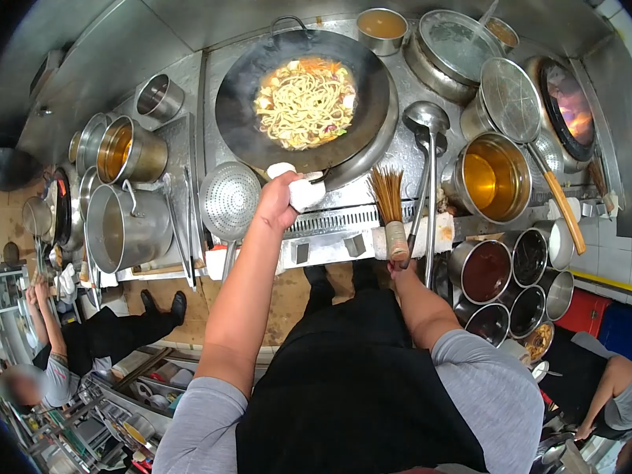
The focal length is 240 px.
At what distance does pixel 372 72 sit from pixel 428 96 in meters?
0.303

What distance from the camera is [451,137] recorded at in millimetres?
671

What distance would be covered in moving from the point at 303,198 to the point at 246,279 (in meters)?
0.191

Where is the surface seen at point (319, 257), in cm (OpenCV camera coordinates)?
(1.0, 5.6, 67.5)

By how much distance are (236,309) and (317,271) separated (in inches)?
45.38

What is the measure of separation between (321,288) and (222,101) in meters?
1.090

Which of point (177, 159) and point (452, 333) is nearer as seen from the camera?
point (452, 333)

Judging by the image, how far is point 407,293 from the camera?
1.918 ft

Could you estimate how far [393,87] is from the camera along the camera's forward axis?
0.596 meters

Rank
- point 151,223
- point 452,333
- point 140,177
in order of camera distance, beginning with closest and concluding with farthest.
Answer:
point 452,333
point 140,177
point 151,223

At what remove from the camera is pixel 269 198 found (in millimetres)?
441

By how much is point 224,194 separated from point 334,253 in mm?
408

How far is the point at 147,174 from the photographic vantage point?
655mm

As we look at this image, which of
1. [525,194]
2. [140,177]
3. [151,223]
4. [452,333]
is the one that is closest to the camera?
[452,333]

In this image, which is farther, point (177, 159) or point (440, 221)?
point (177, 159)

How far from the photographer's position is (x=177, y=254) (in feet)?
2.336

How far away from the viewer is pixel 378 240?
25.74 inches

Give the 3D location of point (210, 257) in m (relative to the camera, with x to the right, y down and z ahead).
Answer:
(-0.329, 0.065, 0.704)

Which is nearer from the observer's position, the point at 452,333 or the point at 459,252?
the point at 452,333

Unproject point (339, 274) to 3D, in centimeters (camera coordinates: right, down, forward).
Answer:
(14.3, 23.2, 148.4)

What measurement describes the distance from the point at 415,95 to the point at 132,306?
2387mm

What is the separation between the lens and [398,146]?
0.697m

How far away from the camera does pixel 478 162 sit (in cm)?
57.7
